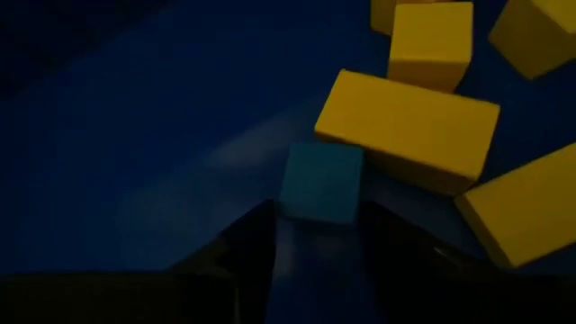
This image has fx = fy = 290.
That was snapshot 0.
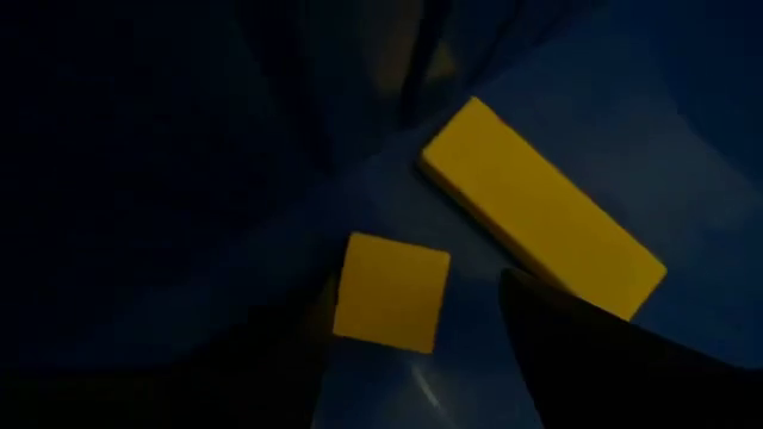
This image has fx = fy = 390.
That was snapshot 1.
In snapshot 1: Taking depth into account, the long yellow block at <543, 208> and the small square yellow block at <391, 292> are six centimetres apart.
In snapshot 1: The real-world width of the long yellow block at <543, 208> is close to three centimetres.
